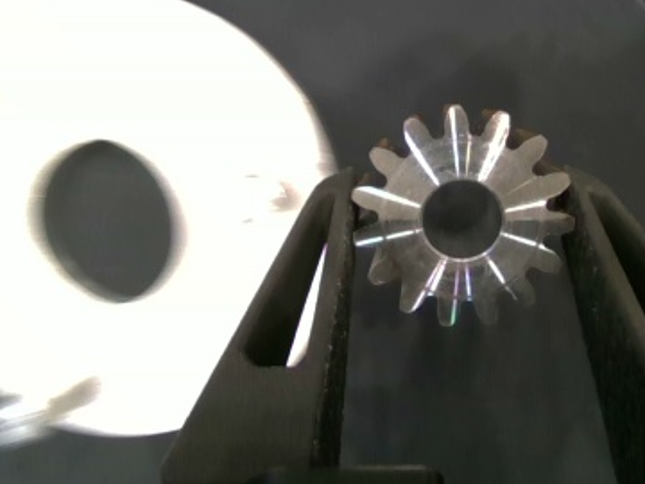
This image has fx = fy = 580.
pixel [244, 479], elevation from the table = 116 mm
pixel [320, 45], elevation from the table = 0 mm
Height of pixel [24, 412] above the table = 17 mm
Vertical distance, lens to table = 172 mm
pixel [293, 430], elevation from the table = 111 mm
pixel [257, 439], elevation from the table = 112 mm
